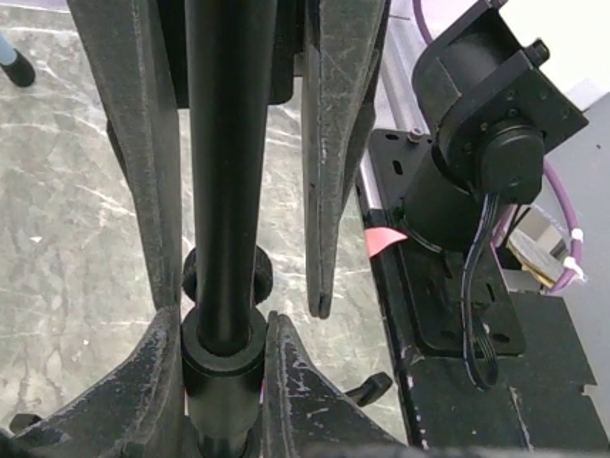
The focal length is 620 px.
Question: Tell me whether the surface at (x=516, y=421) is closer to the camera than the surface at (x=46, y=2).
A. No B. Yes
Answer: B. Yes

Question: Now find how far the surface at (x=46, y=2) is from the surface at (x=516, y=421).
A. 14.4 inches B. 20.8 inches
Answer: B. 20.8 inches

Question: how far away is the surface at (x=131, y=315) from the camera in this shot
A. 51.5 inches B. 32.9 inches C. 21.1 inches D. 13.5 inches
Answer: D. 13.5 inches

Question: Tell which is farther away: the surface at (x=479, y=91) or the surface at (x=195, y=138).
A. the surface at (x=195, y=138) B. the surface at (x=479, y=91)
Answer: B. the surface at (x=479, y=91)

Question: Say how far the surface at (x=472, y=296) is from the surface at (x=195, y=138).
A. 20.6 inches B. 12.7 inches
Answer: B. 12.7 inches

